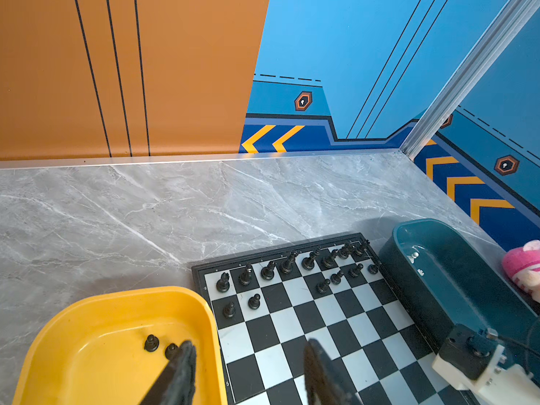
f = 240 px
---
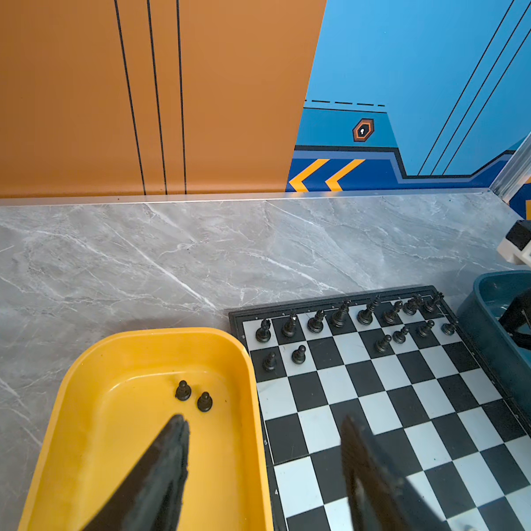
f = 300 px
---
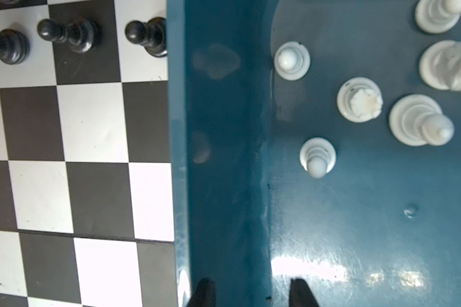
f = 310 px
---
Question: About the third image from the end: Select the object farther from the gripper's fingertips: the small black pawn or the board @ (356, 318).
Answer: The board

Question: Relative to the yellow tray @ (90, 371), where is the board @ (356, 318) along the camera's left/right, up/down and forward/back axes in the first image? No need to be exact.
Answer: Right by 13 inches, up by 1 inch and forward by 3 inches

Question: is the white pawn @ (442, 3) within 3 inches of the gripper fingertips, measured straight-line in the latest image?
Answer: No

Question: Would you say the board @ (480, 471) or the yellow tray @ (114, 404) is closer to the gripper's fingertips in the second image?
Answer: The yellow tray

